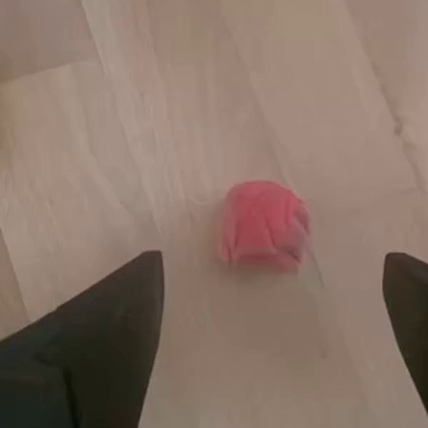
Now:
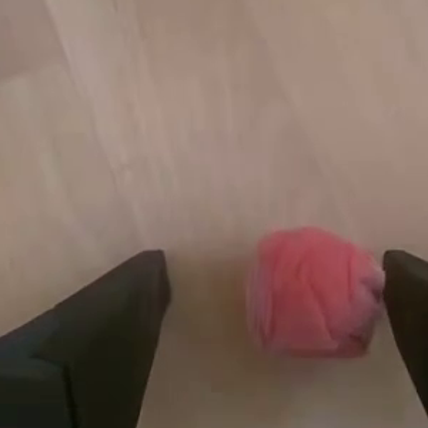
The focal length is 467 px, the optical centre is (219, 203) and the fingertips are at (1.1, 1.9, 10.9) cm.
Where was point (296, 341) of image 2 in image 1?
[251, 250]
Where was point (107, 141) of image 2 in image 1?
[125, 119]
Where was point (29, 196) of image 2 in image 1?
[65, 153]
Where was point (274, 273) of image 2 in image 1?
[238, 208]
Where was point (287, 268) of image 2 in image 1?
[247, 205]
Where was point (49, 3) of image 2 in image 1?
[88, 14]
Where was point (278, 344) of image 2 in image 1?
[239, 253]
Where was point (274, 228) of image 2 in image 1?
[239, 181]
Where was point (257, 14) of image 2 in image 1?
[238, 36]
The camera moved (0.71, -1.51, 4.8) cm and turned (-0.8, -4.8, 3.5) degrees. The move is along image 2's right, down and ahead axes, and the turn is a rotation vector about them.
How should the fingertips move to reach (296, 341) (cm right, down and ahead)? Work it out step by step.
In image 1: (251, 250)
Lens distortion: small
Corrected for the turn = (251, 250) rotated by (0.8, 4.8, -3.5) degrees = (293, 241)
Disparity in y = 241 - 341 = -100 px
Pixels from centre = 241 - 203 = 38 px
Depth = (focal length * move down - pixels from centre * move ahead) / disparity = (467 * (-1.51) - 38 * 4.8) / (-100) = (-705.17 - 182.4) / (-100) = -887.57 / (-100) = 8.9 cm
Right of the camera = (x - centre x) * depth / focal length = (296 - 219) * 8.9 / 467 = 1.5 cm
Down from the camera = (y - centre y) * depth / focal length = (341 - 203) * 8.9 / 467 = 2.6 cm
Offset = (right, down, depth) - fingertips = (1.5, 2.6, 8.9) - (1.1, 1.9, 10.9) = (0.4, 0.7, -2.0) cm
Between the fingers? yes
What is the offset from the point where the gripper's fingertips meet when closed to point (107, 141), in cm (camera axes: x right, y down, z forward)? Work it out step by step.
In image 1: (125, 119)
Lens distortion: small
Corrected for the turn = (125, 119) rotated by (0.8, 4.8, -3.5) degrees = (160, 118)
Disparity in x = 160 - 107 = 53 px
Pixels from centre = 160 - 219 = -59 px
Depth = (focal length * move right - pixels from centre * move ahead) / disparity = (467 * 0.71 - (-59) * 4.8) / 53 = (331.57 - (-283.2)) / 53 = 614.77 / 53 = 11.6 cm
Right of the camera = (x - centre x) * depth / focal length = (107 - 219) * 11.6 / 467 = -2.8 cm
Down from the camera = (y - centre y) * depth / focal length = (141 - 203) * 11.6 / 467 = -1.5 cm
Offset = (right, down, depth) - fingertips = (-2.8, -1.5, 11.6) - (1.1, 1.9, 10.9) = (-3.9, -3.4, 0.7) cm
Between the fingers? no
